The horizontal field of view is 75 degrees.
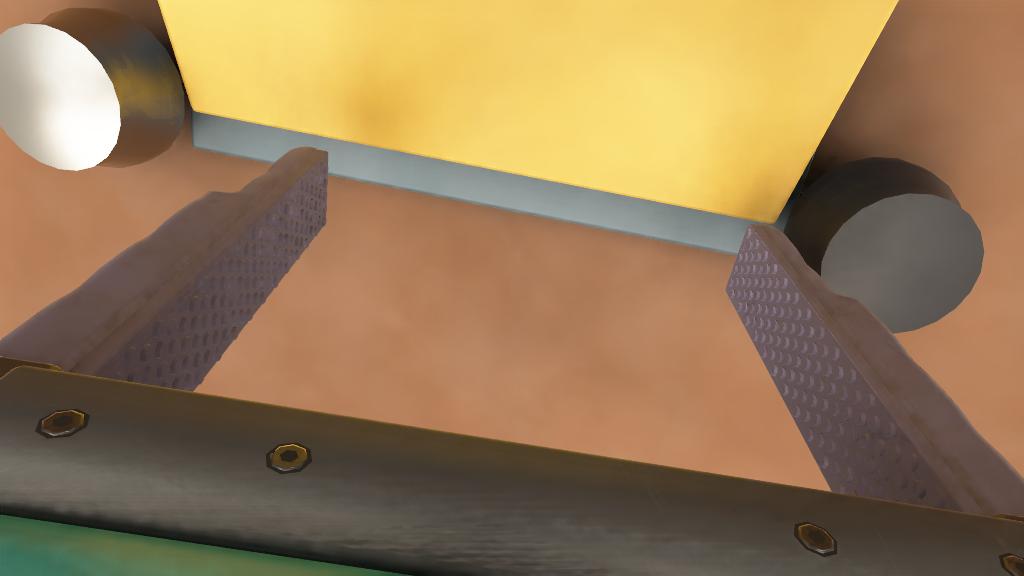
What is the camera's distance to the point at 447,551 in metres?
0.064

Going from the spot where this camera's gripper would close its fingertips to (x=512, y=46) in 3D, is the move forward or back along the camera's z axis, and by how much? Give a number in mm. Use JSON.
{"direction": "back", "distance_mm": 20}

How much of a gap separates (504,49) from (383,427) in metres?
0.139

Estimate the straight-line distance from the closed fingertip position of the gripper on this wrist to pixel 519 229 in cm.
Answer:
4.7

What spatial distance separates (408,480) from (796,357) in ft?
0.384

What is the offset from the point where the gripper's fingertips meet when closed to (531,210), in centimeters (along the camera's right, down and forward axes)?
(0.0, -0.8, 3.5)

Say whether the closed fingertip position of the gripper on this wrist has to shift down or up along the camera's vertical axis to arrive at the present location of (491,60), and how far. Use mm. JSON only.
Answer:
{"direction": "up", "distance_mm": 45}

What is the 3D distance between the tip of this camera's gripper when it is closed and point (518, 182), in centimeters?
3.6

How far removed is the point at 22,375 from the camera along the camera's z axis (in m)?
0.076

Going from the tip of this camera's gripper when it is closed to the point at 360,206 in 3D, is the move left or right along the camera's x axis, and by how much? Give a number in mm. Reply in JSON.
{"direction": "left", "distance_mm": 66}

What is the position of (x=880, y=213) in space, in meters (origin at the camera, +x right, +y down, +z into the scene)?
(0.104, -0.021, 0.187)

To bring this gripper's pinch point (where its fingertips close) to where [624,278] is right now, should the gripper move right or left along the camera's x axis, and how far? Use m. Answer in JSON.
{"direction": "right", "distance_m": 0.037}

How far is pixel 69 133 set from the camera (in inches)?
8.09

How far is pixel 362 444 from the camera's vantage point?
0.075m

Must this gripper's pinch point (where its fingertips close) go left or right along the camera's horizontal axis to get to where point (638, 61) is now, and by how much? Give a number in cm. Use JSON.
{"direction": "right", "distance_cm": 2.8}

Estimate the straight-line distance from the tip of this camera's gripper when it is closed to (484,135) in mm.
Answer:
33

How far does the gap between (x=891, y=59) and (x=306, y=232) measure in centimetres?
19.2

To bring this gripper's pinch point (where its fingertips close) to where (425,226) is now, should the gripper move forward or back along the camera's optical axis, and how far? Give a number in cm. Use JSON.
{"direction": "forward", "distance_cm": 5.1}

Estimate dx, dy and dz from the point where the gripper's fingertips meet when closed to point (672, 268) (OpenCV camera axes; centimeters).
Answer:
(5.4, 1.3, 4.5)

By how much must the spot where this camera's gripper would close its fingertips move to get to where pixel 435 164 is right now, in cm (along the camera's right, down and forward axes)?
(-3.4, -2.4, 3.2)
